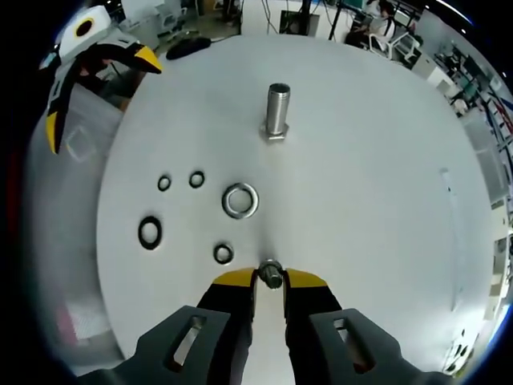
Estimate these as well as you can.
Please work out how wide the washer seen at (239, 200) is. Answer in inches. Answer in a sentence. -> The estimated width of the washer seen at (239, 200) is 1.3 in.
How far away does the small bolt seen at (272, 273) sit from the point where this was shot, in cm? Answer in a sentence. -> The range from the camera to the small bolt seen at (272, 273) is 11.4 cm.
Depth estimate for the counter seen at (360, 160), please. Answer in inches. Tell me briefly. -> The counter seen at (360, 160) sits 7.0 in from the camera.
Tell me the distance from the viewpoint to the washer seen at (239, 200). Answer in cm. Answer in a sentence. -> The washer seen at (239, 200) has a depth from the camera of 16.0 cm.
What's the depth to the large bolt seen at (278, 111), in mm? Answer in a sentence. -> Relative to the camera, the large bolt seen at (278, 111) sits at a depth of 141 mm.
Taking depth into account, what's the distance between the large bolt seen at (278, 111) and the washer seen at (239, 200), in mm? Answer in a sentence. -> Between the large bolt seen at (278, 111) and the washer seen at (239, 200), the distance is 91 mm.
